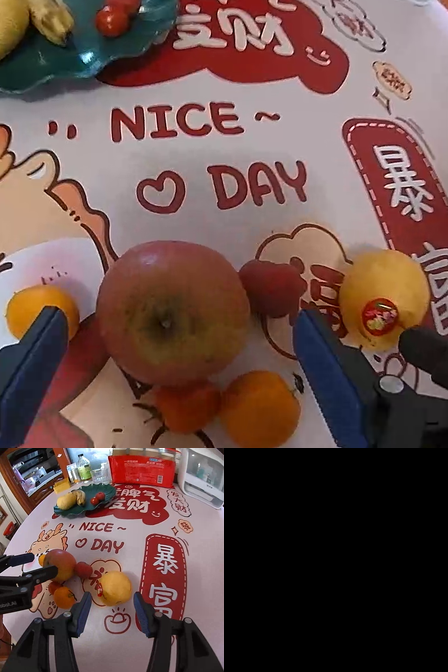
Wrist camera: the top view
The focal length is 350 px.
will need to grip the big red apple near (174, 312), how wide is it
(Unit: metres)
about 0.062 metres
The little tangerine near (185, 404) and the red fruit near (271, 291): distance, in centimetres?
about 6.7 centimetres
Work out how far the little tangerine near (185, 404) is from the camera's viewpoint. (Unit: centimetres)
about 14.1 centimetres
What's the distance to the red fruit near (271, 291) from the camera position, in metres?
about 0.161 metres
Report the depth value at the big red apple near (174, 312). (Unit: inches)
about 5.0 inches
